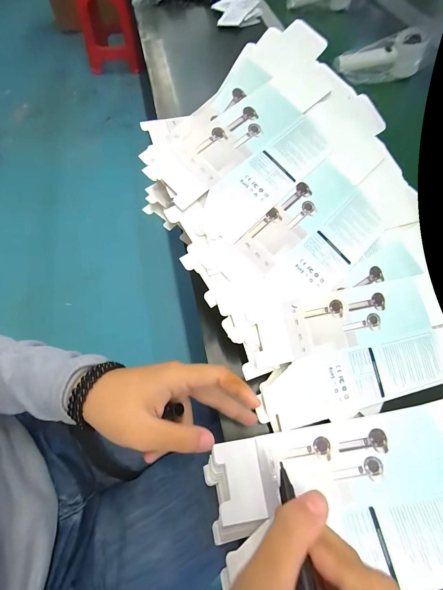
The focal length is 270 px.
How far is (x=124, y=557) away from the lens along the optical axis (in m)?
0.30

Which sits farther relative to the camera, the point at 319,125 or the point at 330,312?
the point at 319,125

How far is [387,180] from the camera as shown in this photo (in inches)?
12.85

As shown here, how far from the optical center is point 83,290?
2125 millimetres

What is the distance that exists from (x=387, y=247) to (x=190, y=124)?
0.26 meters

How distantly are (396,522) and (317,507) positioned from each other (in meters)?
0.13

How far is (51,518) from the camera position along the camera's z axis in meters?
0.28

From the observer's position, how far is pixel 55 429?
0.34 meters

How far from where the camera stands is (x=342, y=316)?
0.27 metres

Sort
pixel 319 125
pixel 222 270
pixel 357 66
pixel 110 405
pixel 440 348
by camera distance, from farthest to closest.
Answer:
pixel 357 66
pixel 319 125
pixel 440 348
pixel 222 270
pixel 110 405

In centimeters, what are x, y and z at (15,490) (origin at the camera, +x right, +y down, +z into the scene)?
(-21.3, 20.2, 27.6)

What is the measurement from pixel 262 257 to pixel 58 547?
0.38m

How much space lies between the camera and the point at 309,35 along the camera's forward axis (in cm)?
37.0

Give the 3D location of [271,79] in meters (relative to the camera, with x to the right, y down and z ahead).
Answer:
(0.061, -0.261, 0.324)

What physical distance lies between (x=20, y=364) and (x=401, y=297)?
0.38 meters

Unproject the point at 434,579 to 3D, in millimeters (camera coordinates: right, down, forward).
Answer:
(157, 210, 197)

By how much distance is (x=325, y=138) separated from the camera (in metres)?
0.32

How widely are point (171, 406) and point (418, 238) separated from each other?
328 mm

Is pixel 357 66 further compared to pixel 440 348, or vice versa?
pixel 357 66

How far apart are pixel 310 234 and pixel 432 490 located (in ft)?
0.81

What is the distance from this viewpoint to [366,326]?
0.896 feet

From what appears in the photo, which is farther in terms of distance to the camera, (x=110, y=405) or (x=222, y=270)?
(x=222, y=270)

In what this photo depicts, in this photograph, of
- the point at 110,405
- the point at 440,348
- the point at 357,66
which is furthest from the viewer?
the point at 357,66
